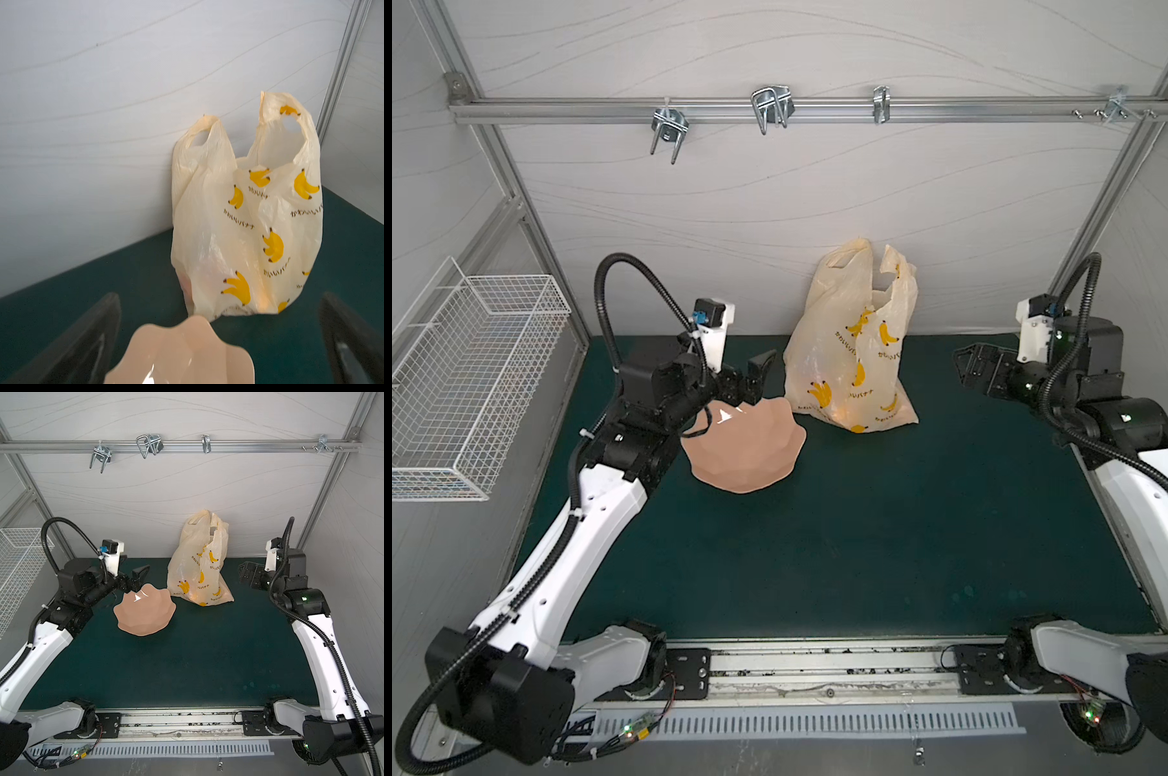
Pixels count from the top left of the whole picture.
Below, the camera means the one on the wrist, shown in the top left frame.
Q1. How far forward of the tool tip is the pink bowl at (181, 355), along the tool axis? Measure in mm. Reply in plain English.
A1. The along-axis distance from the fingertips to the pink bowl at (181, 355) works out to 148 mm.

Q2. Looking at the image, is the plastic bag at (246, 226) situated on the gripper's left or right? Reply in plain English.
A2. The lateral correction needed for the plastic bag at (246, 226) is to the right.

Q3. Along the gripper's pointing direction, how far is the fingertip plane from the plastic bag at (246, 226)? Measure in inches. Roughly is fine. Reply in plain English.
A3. The approach depth from the fingertips to the plastic bag at (246, 226) is about 11 in.

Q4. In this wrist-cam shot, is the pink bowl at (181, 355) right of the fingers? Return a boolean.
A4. false

